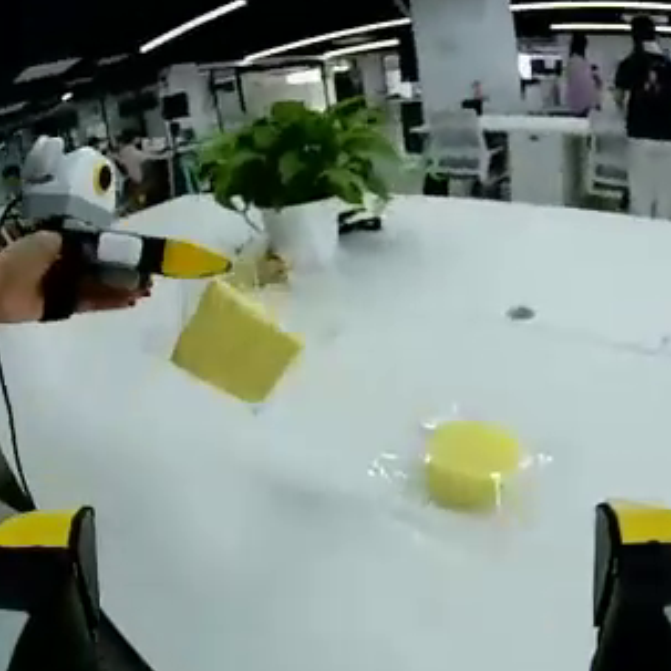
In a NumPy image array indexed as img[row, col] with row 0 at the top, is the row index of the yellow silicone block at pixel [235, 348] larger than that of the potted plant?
Yes.

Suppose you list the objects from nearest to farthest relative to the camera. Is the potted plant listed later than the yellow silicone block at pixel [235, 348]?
Yes.

